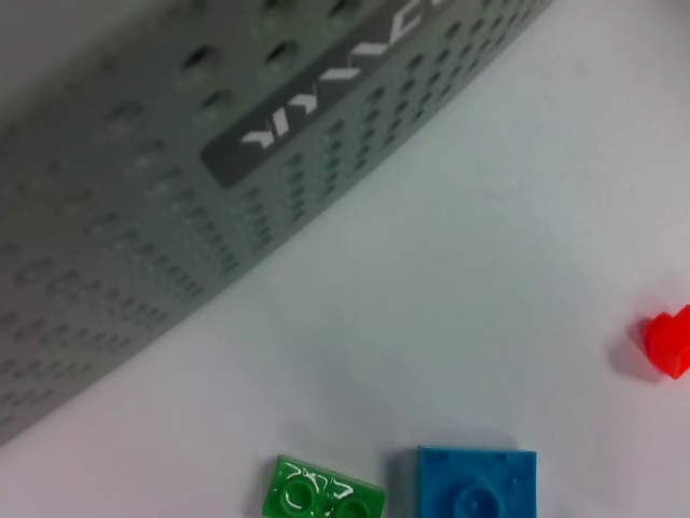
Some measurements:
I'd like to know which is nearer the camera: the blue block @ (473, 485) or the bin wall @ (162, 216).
bin wall
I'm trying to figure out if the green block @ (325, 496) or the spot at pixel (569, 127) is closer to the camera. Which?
green block @ (325, 496)
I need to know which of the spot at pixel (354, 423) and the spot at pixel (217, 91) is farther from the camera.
spot at pixel (354, 423)
